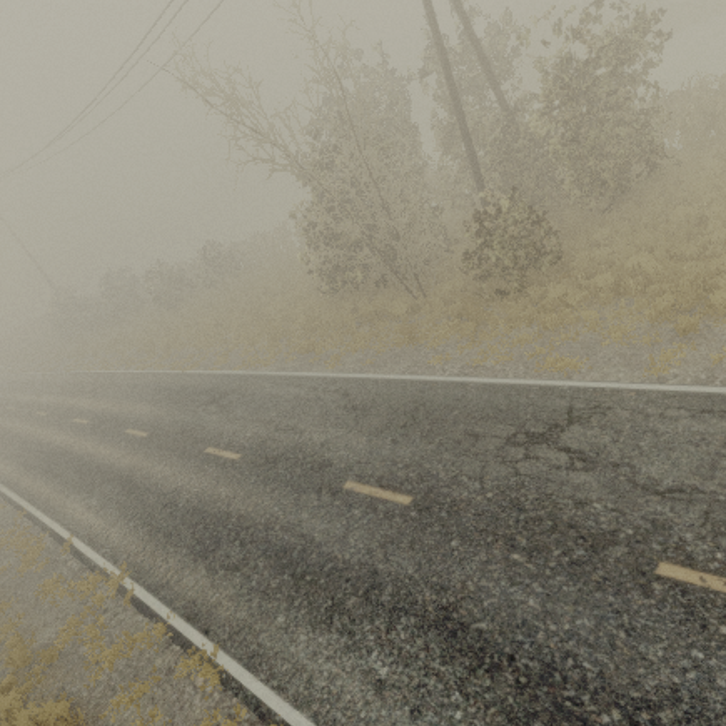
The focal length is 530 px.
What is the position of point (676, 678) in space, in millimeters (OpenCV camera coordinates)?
(3174, 3188, 4959)

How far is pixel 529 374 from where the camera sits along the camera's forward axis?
439 inches

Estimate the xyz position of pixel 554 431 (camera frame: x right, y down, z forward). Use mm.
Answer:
(3342, 1202, 8971)

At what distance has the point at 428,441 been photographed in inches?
409

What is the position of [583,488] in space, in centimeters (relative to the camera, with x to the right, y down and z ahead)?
(328, 186, 758)

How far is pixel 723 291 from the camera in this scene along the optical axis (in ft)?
33.5

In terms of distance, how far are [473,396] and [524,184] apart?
9866mm

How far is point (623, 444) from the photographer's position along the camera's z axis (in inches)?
314

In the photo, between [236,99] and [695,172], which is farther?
[695,172]

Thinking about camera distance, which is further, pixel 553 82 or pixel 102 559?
pixel 553 82

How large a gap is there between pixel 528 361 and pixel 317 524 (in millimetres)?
5778

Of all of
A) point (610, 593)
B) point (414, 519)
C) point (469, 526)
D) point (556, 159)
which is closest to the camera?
point (610, 593)

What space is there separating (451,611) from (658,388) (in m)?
5.23

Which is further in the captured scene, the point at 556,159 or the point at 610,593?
the point at 556,159

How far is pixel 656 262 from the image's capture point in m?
11.8

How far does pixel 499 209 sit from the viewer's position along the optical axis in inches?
555

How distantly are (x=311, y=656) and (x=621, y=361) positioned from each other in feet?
25.3

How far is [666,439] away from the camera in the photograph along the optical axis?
25.2 feet

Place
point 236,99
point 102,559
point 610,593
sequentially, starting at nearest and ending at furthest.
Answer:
point 610,593 < point 102,559 < point 236,99
